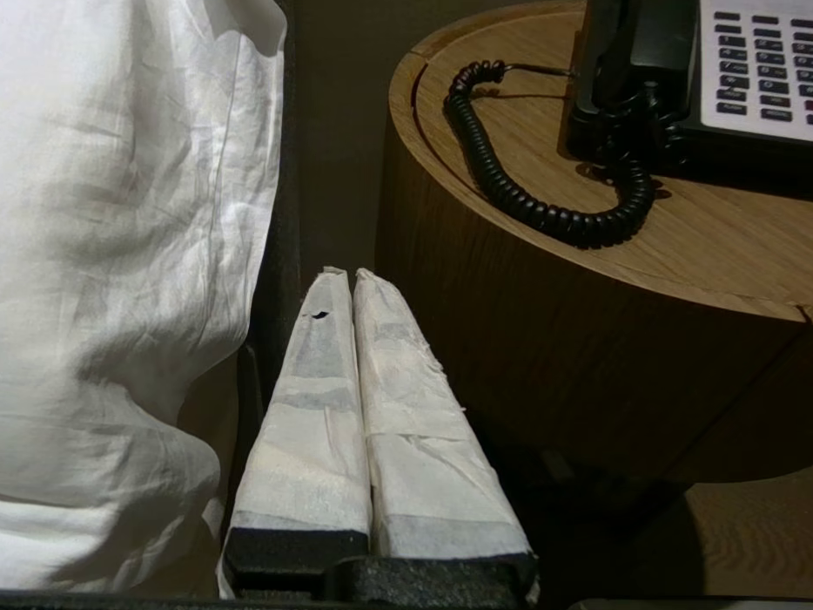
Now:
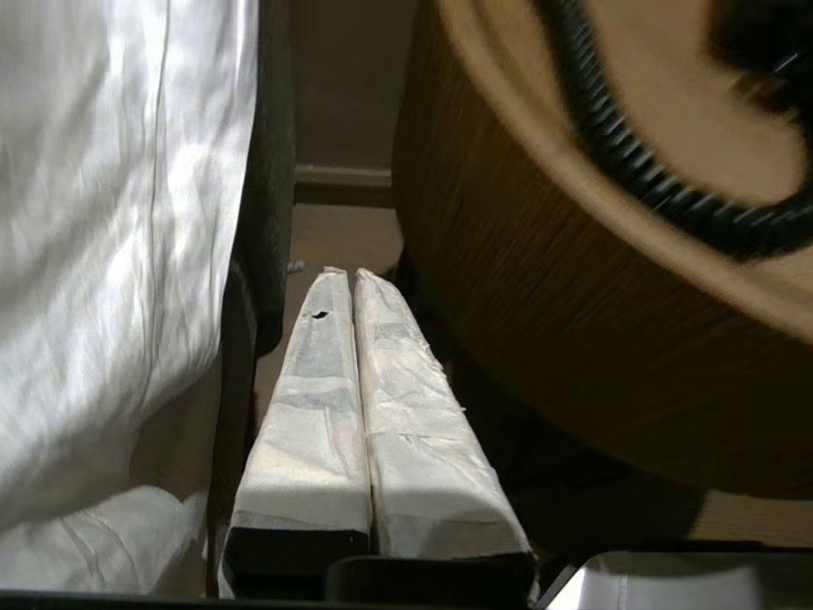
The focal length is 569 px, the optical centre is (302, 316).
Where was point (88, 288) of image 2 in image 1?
[172, 263]
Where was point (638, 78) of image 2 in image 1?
[517, 163]
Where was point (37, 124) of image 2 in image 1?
[153, 167]
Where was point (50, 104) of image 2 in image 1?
[161, 159]
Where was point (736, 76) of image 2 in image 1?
[577, 163]
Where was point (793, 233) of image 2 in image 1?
[610, 228]
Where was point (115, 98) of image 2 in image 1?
[193, 165]
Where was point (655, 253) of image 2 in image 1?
[526, 239]
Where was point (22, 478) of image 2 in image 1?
[130, 348]
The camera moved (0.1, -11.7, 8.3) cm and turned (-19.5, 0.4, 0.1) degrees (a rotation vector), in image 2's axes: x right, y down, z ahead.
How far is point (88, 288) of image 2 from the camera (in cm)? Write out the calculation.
In image 1: (172, 263)
Lens distortion: small
Corrected for the turn = (172, 263) rotated by (19.5, -0.4, -0.1) degrees = (155, 53)
Parallax in y = 53 - 288 = -235 px
Pixels from centre = 53 - 316 = -263 px
Depth = (focal length * move down - pixels from centre * move ahead) / parallax = (569 * (-11.7) - (-263) * 8.3) / (-235) = (-6657.3 - (-2182.9)) / (-235) = -4474.4 / (-235) = 19.0 cm
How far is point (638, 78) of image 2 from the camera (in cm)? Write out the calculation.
In image 1: (517, 163)
Lens distortion: small
Corrected for the turn = (517, 163) rotated by (19.5, -0.4, -0.1) degrees = (549, -75)
Parallax in y = -75 - 78 = -153 px
Pixels from centre = -75 - 316 = -391 px
Depth = (focal length * move down - pixels from centre * move ahead) / parallax = (569 * (-11.7) - (-391) * 8.3) / (-153) = (-6657.3 - (-3245.3)) / (-153) = -3412 / (-153) = 22.3 cm
